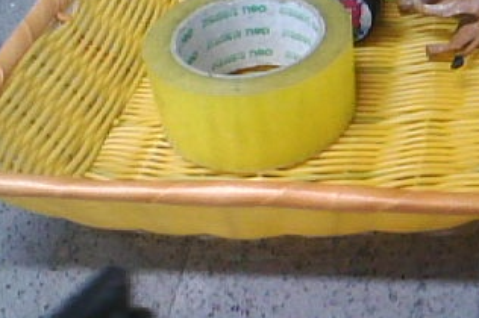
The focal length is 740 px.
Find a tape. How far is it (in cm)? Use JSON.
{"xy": [250, 61], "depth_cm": 45.3}
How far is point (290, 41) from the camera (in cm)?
43.7
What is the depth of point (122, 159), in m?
0.401
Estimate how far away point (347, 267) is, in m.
0.343
